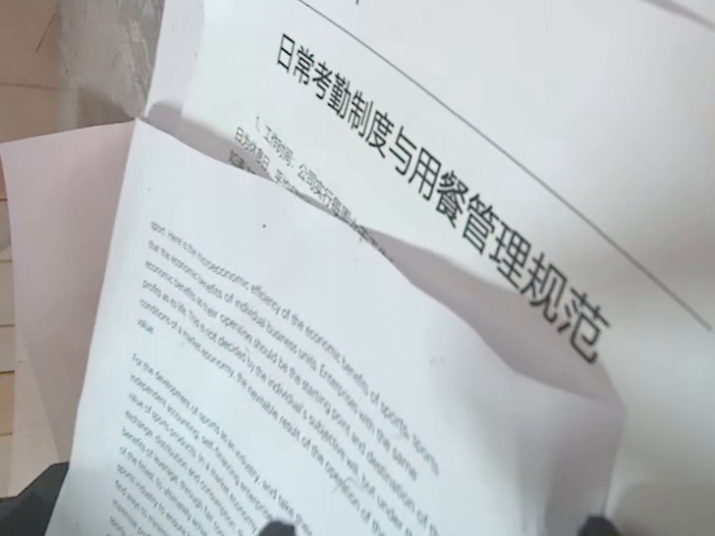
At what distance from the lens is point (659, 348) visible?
87mm

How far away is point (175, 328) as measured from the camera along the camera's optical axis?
22.1cm

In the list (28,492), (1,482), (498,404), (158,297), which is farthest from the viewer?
(1,482)

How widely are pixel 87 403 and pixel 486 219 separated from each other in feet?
0.707

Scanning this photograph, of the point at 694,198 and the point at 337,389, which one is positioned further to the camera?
the point at 337,389

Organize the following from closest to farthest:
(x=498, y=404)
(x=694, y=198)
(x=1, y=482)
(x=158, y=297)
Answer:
(x=694, y=198) < (x=498, y=404) < (x=158, y=297) < (x=1, y=482)

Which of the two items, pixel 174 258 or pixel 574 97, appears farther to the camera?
pixel 174 258

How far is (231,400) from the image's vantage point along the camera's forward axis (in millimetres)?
195

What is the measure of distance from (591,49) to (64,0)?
73.4 cm

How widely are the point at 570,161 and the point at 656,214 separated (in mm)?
17

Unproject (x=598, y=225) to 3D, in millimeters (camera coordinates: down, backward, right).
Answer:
(-6, -94, 36)

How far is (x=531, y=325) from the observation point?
10.7 centimetres

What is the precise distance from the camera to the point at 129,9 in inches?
15.88

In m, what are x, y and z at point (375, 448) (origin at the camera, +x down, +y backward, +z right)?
(0.035, -0.144, 0.005)

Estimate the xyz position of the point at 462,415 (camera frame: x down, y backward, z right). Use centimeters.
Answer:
(2.4, -12.2, 1.9)

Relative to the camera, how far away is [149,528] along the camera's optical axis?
0.236m

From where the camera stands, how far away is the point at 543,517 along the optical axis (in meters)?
0.107

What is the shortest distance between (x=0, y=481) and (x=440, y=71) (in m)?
0.869

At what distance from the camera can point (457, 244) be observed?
122 millimetres

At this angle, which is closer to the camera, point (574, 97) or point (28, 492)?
point (574, 97)

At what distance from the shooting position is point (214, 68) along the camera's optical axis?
0.685 ft

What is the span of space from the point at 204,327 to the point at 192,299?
1.1cm

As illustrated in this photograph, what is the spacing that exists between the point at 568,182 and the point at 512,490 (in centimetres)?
4.9
